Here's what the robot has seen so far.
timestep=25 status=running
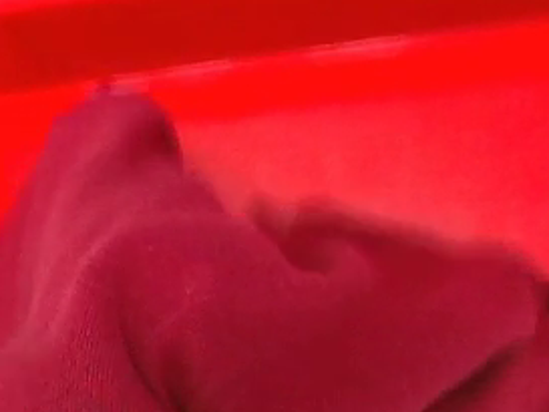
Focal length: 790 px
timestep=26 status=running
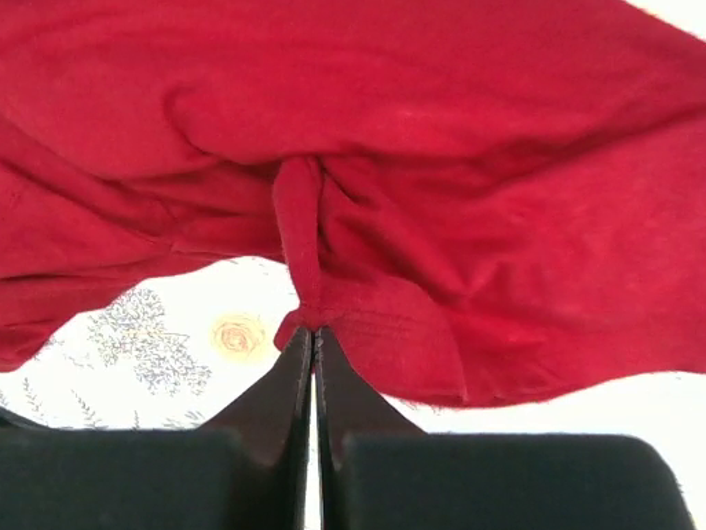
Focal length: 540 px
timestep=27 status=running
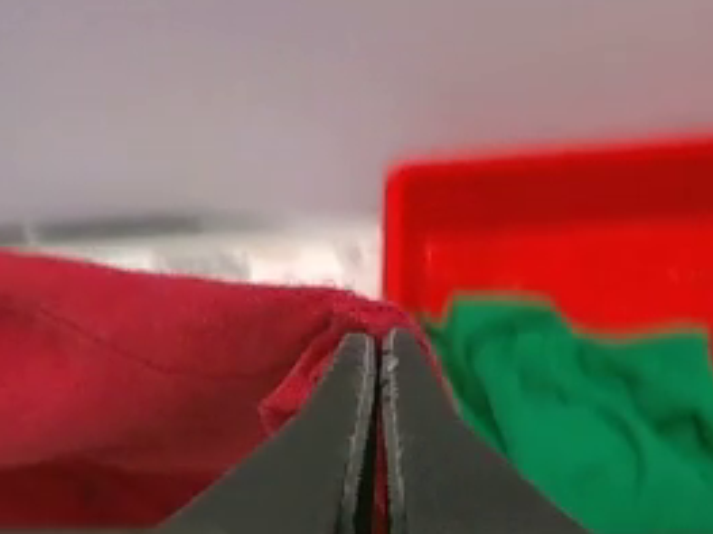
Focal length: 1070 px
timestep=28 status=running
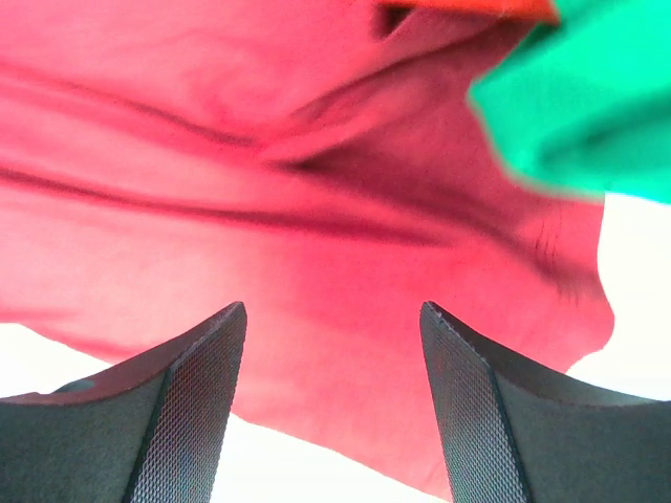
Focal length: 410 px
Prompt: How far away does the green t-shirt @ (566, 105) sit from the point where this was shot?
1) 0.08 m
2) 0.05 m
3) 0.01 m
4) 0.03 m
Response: 1

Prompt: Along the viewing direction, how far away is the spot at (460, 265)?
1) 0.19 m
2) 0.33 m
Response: 1

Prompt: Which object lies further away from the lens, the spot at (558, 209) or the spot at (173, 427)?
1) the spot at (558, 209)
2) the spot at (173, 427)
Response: 1

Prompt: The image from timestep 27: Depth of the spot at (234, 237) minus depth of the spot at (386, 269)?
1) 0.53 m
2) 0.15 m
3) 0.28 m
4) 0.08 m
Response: 2

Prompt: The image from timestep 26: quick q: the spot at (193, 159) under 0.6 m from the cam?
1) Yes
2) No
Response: 1

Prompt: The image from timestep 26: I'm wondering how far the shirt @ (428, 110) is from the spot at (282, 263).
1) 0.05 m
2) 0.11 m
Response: 2

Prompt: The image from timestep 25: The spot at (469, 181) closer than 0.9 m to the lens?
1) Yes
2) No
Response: 1

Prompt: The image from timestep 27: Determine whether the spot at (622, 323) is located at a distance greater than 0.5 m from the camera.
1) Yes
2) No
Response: 1

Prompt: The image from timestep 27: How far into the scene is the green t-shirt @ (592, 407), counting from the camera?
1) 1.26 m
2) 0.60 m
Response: 2

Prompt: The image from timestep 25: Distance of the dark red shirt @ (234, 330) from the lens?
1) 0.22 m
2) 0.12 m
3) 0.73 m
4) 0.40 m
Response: 2

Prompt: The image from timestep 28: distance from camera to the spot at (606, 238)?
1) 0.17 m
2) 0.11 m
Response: 1

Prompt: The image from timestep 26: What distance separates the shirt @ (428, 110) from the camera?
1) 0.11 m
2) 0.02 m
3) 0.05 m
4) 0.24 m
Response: 4

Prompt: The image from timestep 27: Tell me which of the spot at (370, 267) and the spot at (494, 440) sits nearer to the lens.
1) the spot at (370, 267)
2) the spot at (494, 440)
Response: 2

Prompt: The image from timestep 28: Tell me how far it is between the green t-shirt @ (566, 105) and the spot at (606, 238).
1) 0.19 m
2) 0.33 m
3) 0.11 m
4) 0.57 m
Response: 3

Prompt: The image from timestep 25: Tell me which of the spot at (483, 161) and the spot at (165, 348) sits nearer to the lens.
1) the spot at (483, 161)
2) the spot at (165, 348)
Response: 2

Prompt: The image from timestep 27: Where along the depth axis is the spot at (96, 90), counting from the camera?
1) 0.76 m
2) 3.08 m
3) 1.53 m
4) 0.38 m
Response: 1

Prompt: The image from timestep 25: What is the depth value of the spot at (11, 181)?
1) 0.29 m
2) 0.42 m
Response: 2

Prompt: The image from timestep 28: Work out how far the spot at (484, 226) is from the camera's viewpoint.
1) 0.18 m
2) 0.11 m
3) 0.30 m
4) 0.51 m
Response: 1

